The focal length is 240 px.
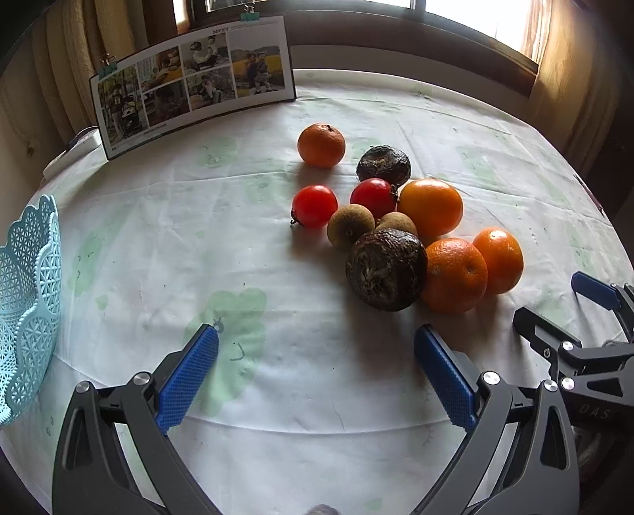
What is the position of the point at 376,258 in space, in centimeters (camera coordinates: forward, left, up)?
(10.5, -2.7, 0.1)

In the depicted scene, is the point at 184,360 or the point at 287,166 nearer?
the point at 184,360

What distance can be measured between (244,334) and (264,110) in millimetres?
284

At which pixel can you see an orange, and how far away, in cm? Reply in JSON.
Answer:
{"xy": [455, 275], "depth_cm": 9.8}

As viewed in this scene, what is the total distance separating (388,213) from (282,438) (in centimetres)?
12.9

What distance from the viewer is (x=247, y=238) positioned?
0.15 metres

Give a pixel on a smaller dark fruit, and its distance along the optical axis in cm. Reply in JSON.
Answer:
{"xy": [383, 164], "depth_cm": 15.6}

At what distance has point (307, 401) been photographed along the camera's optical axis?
96 millimetres

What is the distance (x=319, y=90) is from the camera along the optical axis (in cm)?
31.5

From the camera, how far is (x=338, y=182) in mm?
180

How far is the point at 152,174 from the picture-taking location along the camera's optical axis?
20.1cm

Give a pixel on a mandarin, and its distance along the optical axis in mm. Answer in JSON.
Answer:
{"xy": [321, 145], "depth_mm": 171}

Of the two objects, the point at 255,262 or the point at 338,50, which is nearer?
the point at 255,262

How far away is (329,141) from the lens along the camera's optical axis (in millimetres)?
171

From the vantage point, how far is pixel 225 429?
86mm

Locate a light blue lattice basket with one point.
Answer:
(28, 301)

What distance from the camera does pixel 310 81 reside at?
330 millimetres

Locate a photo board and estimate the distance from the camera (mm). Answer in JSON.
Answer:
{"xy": [194, 83], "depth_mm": 233}

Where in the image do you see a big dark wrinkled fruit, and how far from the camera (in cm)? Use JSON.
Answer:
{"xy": [386, 270], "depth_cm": 10.0}

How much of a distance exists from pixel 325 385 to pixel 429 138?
0.27 metres

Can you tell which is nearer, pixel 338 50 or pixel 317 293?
pixel 317 293

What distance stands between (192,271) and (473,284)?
0.15m

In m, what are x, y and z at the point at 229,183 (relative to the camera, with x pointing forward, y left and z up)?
(0.182, 0.069, 0.061)
